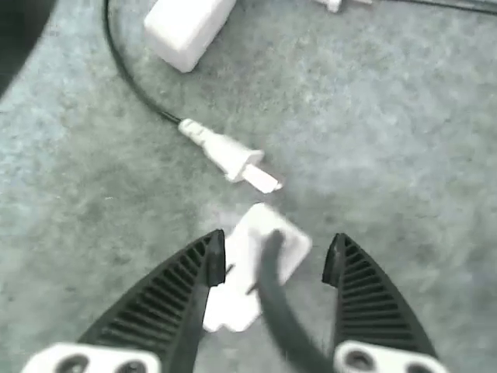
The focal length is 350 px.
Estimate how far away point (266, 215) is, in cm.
16.5
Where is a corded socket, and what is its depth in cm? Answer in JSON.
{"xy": [289, 247], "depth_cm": 16.2}
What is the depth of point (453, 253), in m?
0.16
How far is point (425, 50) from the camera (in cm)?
17.1
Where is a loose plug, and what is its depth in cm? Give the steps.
Position in the image: (226, 155)
Endpoints: (222, 170), (235, 140)
Apparent size = sqrt((235 - 222)^2 + (170 - 140)^2) = 33 px
Real size: about 1.6 cm
Depth = focal length * real size / apparent size = 350 * 1.6 / 33 = 17.0 cm
